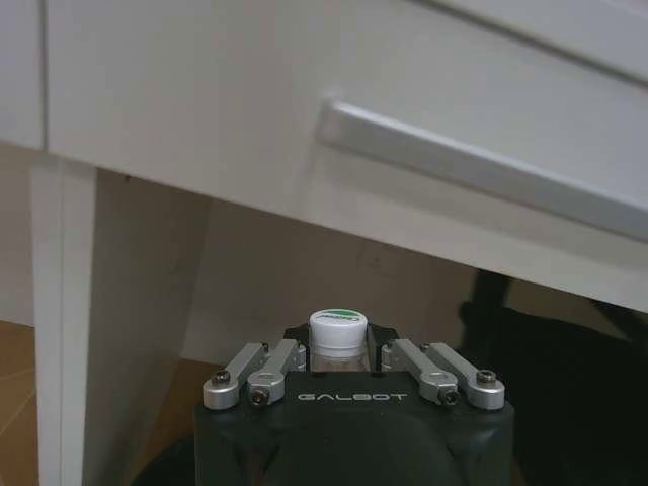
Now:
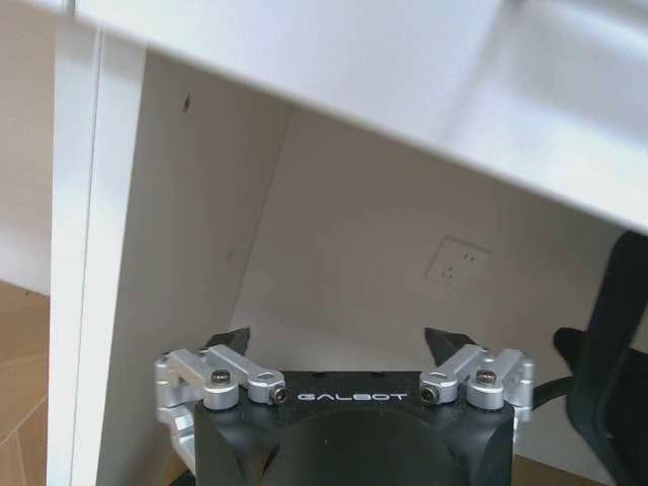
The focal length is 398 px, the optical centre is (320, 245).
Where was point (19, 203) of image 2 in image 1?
out of view
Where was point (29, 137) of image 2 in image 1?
out of view
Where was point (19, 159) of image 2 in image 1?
out of view
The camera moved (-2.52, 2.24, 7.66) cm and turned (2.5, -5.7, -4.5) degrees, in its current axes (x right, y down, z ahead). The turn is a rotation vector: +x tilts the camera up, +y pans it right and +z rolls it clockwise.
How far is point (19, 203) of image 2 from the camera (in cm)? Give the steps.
Same point in image 1: out of view, so can't triangulate
Estimated depth ≈ 75.2 cm
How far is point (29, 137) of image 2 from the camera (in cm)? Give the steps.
Same point in image 1: out of view, so can't triangulate
Estimated depth ≈ 68.6 cm
